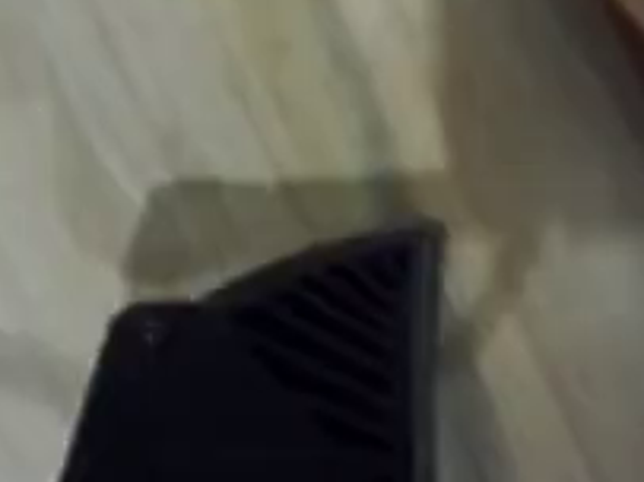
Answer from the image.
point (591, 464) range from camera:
23 centimeters
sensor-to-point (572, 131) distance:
20 centimeters
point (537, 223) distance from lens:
21 centimeters
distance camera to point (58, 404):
21 centimeters
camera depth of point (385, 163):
20 centimeters
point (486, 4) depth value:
20 centimeters
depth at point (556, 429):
22 centimeters
